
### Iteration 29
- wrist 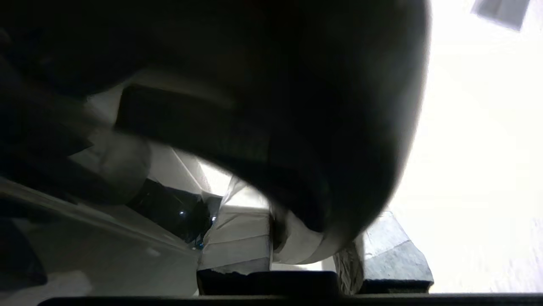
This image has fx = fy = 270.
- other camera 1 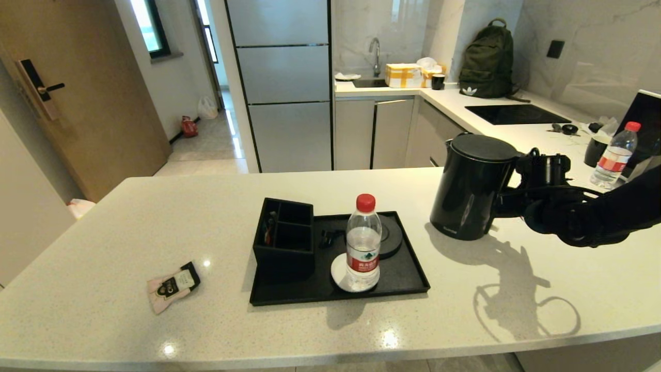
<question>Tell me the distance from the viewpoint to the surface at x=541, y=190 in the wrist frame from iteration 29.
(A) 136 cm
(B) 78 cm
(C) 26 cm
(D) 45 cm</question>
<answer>(C) 26 cm</answer>

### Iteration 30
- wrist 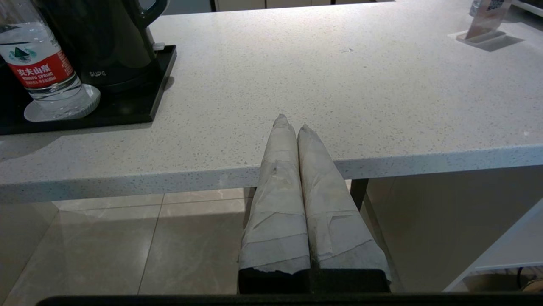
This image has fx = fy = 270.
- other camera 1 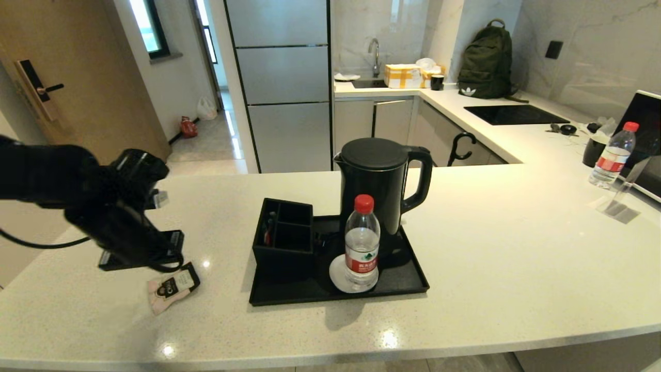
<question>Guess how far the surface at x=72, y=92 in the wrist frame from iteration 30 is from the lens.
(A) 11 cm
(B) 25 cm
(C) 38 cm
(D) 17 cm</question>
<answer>(C) 38 cm</answer>
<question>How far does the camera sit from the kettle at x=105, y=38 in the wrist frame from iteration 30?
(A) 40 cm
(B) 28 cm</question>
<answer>(A) 40 cm</answer>
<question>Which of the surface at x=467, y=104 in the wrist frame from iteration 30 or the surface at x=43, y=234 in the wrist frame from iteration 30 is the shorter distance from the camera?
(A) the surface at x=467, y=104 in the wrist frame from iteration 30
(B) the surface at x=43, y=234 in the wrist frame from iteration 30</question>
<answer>(A) the surface at x=467, y=104 in the wrist frame from iteration 30</answer>
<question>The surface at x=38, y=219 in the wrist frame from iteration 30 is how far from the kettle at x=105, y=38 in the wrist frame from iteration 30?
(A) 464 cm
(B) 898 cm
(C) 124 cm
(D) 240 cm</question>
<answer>(C) 124 cm</answer>
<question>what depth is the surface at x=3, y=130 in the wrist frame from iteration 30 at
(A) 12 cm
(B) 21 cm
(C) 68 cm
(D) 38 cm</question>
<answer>(D) 38 cm</answer>
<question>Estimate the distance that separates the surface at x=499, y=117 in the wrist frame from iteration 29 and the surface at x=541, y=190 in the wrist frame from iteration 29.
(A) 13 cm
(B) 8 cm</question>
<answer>(B) 8 cm</answer>
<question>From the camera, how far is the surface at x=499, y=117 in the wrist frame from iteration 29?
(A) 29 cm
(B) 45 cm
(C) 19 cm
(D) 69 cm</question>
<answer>(A) 29 cm</answer>
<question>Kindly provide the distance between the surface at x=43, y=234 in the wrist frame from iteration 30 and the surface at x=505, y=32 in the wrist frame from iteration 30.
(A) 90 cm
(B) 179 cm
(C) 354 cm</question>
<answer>(B) 179 cm</answer>
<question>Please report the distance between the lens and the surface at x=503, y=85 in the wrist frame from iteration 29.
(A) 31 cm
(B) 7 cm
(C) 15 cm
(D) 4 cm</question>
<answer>(A) 31 cm</answer>
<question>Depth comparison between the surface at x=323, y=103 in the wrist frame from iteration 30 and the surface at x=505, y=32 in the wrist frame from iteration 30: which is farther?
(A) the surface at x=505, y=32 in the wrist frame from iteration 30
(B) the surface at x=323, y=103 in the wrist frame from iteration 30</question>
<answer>(A) the surface at x=505, y=32 in the wrist frame from iteration 30</answer>
